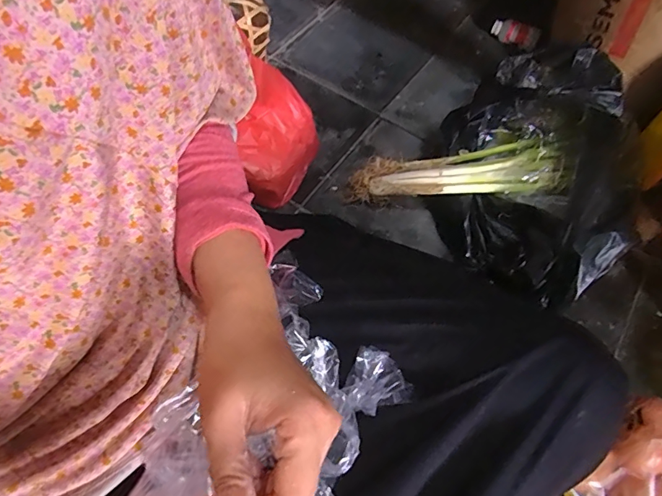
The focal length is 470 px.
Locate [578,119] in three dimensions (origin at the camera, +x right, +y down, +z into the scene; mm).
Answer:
(271, -141, 510)

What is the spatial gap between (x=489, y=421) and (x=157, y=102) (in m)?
0.279

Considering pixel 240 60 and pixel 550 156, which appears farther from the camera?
pixel 550 156

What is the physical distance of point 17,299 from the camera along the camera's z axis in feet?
0.769

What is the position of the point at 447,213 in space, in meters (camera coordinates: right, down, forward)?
(0.146, -0.044, 0.583)

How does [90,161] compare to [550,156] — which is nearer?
[90,161]

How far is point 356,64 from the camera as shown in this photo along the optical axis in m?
0.746

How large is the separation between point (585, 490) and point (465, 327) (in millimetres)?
233

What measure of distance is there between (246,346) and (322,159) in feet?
1.411

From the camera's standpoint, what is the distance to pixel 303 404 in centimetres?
22.3

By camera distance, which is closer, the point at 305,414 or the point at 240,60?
the point at 305,414

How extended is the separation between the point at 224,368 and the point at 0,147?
0.450 ft

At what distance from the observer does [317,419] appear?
0.221m

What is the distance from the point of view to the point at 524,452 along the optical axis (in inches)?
11.78

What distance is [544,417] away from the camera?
0.307m

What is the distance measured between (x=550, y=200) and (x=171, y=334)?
404 mm

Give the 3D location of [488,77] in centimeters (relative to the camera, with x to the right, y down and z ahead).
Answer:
(25.0, -27.1, 74.1)

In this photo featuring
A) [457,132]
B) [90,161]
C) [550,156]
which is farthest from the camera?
[457,132]

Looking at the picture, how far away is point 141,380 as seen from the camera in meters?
0.319

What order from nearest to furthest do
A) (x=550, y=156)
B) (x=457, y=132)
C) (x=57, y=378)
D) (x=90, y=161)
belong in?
(x=90, y=161) < (x=57, y=378) < (x=550, y=156) < (x=457, y=132)

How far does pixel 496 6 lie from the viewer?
928 millimetres

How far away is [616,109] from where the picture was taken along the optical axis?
45.3 cm

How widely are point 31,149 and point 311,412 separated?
165 millimetres
